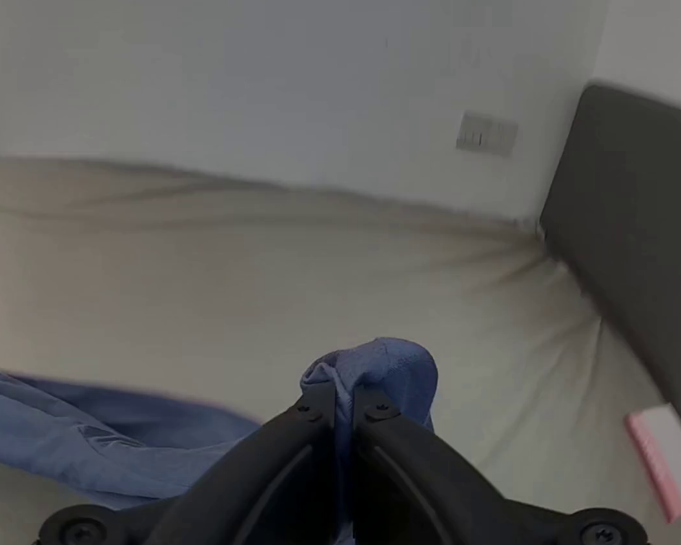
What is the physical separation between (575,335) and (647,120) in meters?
0.502

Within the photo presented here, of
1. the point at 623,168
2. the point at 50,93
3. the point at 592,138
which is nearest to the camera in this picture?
the point at 623,168

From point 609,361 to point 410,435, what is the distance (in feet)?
2.425

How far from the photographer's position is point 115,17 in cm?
72.9

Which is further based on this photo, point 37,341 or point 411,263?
point 411,263

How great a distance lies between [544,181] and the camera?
0.996m

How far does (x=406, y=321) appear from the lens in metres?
0.629

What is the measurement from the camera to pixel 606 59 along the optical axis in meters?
0.725

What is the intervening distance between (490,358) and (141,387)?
0.535 meters

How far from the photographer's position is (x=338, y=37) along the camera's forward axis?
0.790 meters

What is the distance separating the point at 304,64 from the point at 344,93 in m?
0.130

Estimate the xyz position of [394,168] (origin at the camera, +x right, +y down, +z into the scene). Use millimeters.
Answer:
(153, -292, 993)

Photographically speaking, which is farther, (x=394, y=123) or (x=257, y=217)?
(x=394, y=123)

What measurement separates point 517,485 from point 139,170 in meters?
1.143

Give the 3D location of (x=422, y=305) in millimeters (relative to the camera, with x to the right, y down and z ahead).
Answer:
(152, 63, 672)

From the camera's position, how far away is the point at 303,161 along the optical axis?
0.987 meters

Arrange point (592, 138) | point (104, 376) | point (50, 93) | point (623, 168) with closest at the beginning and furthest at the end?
point (104, 376) → point (623, 168) → point (592, 138) → point (50, 93)

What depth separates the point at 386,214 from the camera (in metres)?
0.955

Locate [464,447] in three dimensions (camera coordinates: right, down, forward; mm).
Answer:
(161, 234, 437)

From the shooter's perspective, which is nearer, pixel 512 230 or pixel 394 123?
pixel 394 123

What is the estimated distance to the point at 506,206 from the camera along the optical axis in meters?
1.051

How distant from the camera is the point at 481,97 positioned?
86.7 centimetres

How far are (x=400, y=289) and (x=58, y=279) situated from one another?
65.8cm
